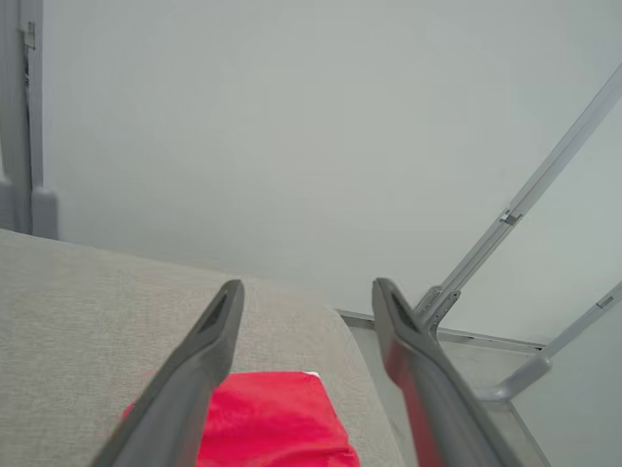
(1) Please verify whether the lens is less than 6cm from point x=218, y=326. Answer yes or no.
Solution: No
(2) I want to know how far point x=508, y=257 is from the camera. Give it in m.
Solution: 0.896m
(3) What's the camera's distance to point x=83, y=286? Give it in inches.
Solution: 11.7in
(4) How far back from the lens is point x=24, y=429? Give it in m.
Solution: 0.185m
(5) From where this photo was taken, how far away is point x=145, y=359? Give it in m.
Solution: 0.260m
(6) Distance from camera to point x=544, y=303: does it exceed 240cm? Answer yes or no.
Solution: No
